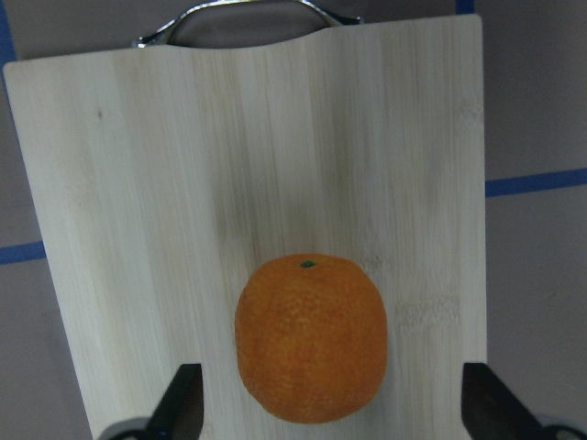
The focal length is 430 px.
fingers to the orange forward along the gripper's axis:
1.9 centimeters
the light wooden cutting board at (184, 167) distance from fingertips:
12.8 centimeters
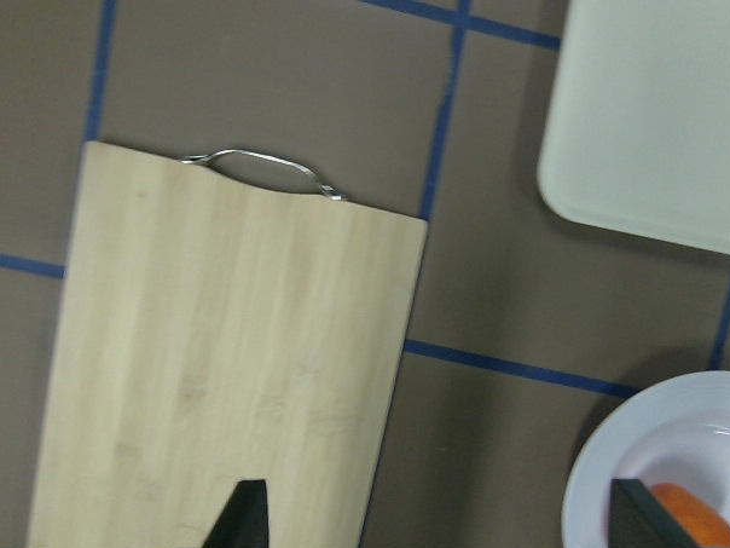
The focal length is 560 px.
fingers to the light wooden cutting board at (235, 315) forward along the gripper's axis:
25.1 centimeters
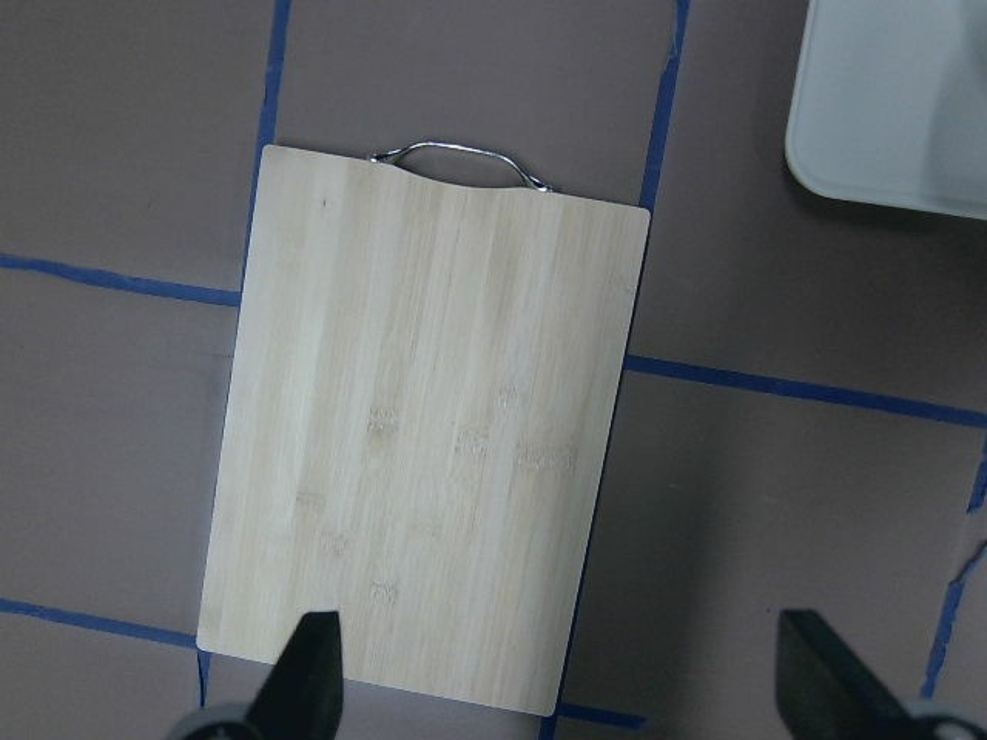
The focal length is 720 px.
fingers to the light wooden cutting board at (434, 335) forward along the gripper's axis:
29.8 centimeters
